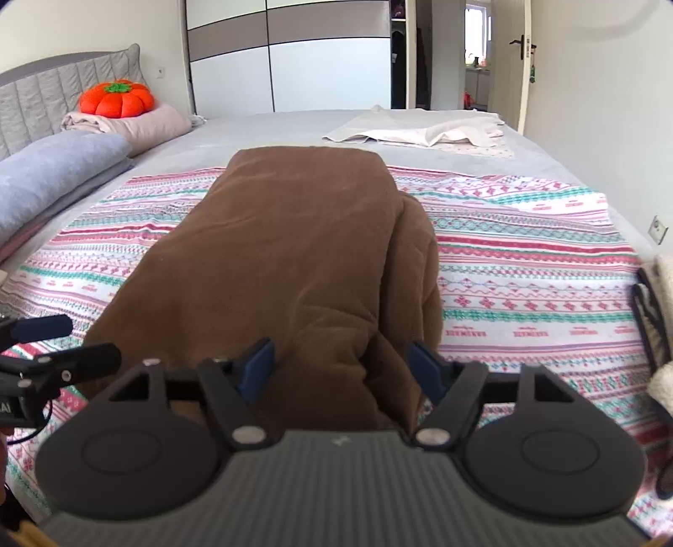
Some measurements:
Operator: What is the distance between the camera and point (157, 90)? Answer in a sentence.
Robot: Its depth is about 1662 millimeters.
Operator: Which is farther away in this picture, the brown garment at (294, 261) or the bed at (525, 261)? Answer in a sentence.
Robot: The bed is further away.
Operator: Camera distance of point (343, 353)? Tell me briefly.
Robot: Approximately 127 millimeters.
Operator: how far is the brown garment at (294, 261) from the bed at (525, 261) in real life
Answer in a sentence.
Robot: It comes to 315 millimeters.
